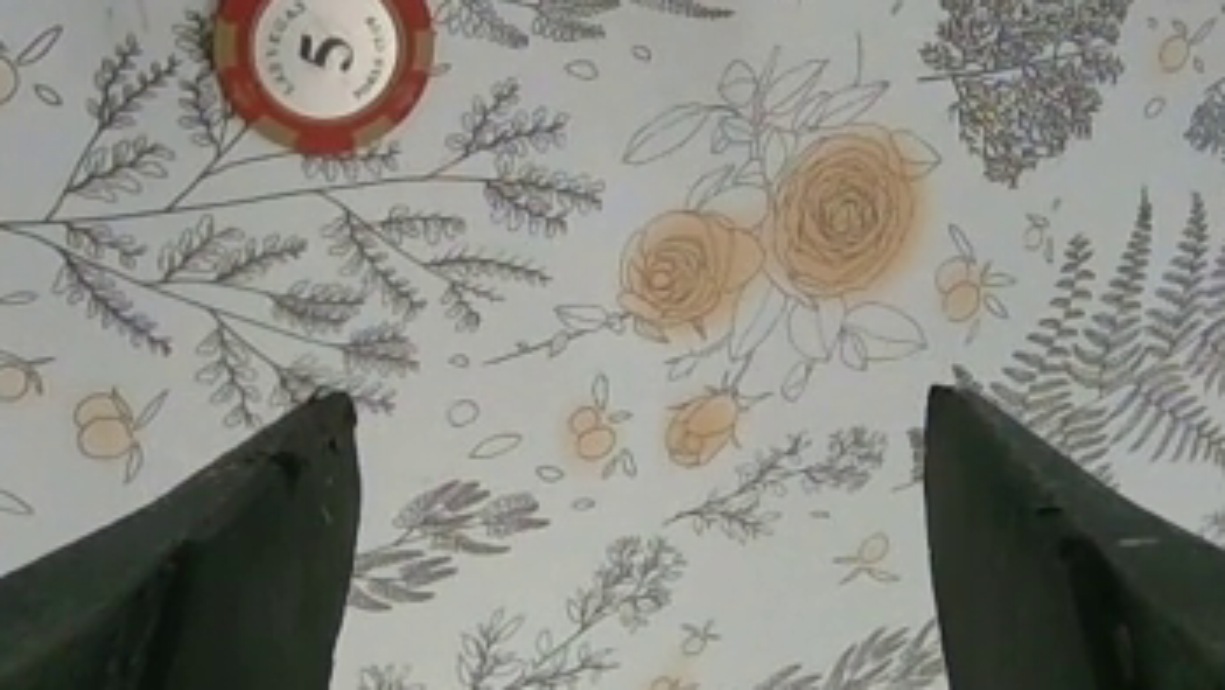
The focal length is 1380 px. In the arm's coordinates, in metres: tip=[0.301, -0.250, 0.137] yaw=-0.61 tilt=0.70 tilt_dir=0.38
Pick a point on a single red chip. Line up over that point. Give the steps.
Single red chip: pixel (320, 43)
Going straight down, the gripper lands at: (358, 175)
Offset right in the picture ≈ -0.006 m
Offset up in the picture ≈ 0.025 m
Picture right, in the arm's axes = (cos(yaw), sin(yaw)) = (cos(-0.61), sin(-0.61)) = (0.820, -0.573)
Picture up, in the arm's axes = (-sin(yaw), cos(yaw)) = (0.573, 0.820)
Move = offset right × picture right + offset up × picture up = -0.006 × (0.820, -0.573) + 0.025 × (0.573, 0.820) = (0.009, 0.024) m
Target = tip + move = (0.301, -0.250) + (0.009, 0.024) = (0.310, -0.226) m
Length of the move = √(0.009² + 0.024²) = 0.026 m
Lined up to begin with (within 0.02 m)? 0.026 ≥ 0.02, so no
